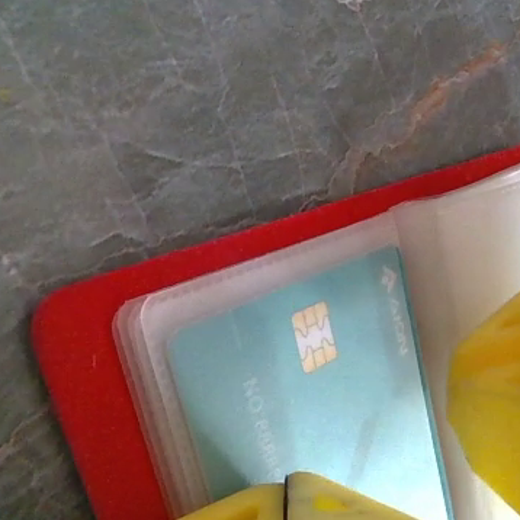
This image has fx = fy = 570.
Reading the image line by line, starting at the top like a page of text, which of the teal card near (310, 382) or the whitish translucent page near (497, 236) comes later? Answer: the teal card
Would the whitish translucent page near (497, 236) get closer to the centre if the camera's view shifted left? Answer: no
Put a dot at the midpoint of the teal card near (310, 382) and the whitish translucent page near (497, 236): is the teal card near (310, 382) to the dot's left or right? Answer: left
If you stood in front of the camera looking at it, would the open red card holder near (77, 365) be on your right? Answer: yes
